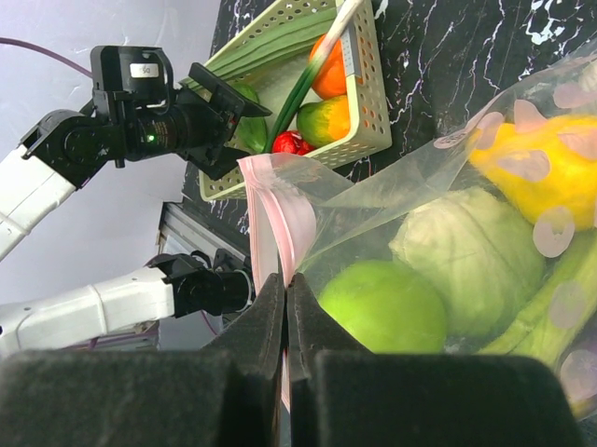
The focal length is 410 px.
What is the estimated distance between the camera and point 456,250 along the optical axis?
0.780 ft

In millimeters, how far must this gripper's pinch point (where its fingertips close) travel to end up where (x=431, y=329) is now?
110

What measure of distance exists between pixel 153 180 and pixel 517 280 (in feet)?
2.386

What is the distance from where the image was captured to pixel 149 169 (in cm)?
80.1

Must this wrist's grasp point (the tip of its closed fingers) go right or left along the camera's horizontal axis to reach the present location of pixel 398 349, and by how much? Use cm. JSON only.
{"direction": "right", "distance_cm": 5.6}

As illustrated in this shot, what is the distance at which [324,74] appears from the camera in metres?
0.458

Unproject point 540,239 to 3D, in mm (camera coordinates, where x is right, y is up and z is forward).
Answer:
(147, -10, 246)

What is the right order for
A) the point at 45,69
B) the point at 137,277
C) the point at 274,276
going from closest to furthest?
the point at 274,276 < the point at 137,277 < the point at 45,69

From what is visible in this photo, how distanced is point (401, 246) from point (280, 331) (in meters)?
0.163

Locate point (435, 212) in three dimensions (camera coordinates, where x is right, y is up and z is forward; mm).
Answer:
(85, 7, 253)

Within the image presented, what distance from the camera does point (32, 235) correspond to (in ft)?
2.314

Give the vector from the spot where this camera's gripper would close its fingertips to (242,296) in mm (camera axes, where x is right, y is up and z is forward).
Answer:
(-79, -87, 444)

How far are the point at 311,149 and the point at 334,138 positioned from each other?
0.173ft

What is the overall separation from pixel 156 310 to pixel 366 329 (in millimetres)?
370

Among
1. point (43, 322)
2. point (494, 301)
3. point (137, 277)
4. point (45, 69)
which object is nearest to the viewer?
point (494, 301)

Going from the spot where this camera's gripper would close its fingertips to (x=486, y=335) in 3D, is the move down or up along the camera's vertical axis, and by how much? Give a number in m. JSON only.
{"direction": "down", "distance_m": 0.044}

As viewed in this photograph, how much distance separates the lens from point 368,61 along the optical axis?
430mm

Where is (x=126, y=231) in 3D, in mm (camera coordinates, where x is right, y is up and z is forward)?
(-351, -16, 815)

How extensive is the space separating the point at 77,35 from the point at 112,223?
0.337 m

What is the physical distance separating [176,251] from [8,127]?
35.6cm

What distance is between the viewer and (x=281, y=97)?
592 millimetres

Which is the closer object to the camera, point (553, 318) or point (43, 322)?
point (553, 318)

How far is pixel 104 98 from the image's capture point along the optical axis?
15.83 inches

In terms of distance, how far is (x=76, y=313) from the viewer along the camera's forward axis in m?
0.448

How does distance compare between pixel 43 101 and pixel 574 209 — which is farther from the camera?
pixel 43 101

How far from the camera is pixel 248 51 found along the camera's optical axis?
1.765 feet

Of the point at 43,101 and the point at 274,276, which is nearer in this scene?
the point at 274,276
